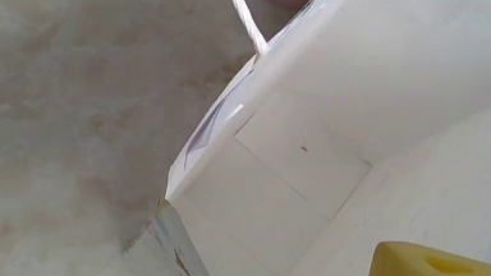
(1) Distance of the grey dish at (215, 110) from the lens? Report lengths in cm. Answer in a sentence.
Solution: I don't see the grey dish anywhere in the frame.
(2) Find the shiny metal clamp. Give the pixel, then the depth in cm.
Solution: I can't tell, because I don't see any shiny metal clamp.
(3) Give the pixel coordinates of an open paper bag.
Solution: (416, 50)
